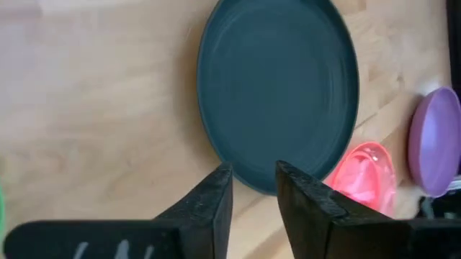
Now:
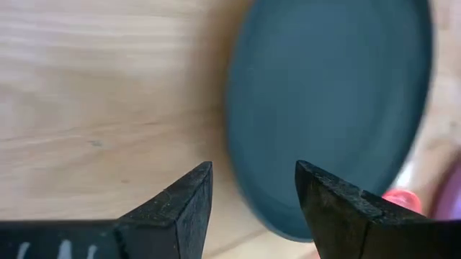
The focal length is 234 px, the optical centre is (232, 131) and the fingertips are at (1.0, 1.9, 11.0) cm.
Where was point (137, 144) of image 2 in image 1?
[154, 157]
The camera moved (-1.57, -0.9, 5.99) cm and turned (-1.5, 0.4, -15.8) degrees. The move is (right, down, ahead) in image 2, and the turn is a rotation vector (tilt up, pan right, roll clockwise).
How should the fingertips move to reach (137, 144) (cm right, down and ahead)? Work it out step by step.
Match in image 1: (154, 157)
Lens distortion: small, but the point shifts too little to triangulate reliably
Depth by eye ≈ 11.5 cm
Right of the camera = (x - centre x) · depth / focal length = (137 - 232) · 11.5 / 234 = -4.7 cm
Down from the camera = (y - centre y) · depth / focal length = (144 - 131) · 11.5 / 234 = 0.6 cm
Offset = (right, down, depth) - fingertips = (-4.7, 0.6, 11.5) - (1.0, 1.9, 11.0) = (-5.7, -1.3, 0.5) cm
Between the fingers? no
